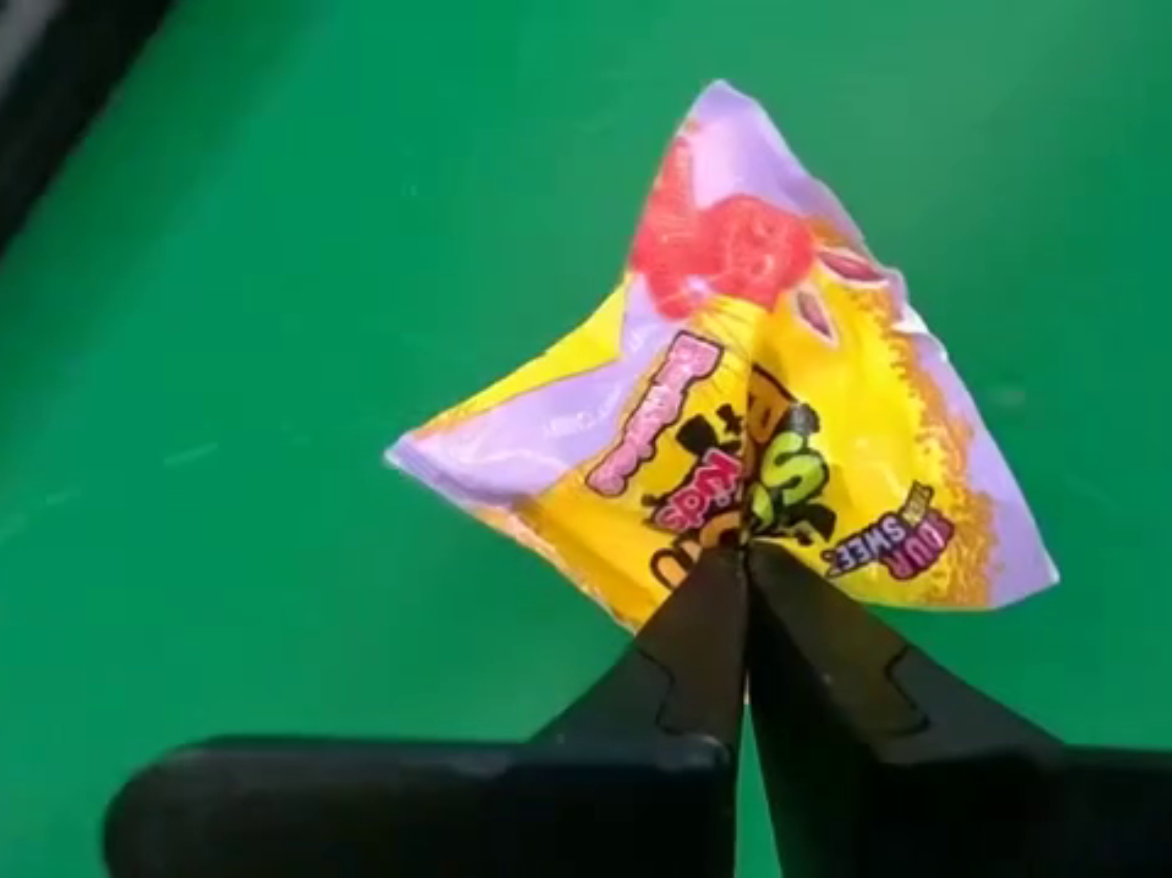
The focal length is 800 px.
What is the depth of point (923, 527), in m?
0.101
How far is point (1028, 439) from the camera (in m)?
0.130
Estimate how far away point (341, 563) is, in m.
0.141
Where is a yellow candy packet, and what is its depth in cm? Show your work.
Position in the image: (745, 419)
Edges: (626, 626), (911, 300)
Span in pixels = √((911 − 626)² + (626 − 300)²) = 433 px
Physical span ≈ 5.7 cm
Depth = focal length × physical span ÷ span in pixels = 800 × 5.7 ÷ 433 = 10.5 cm
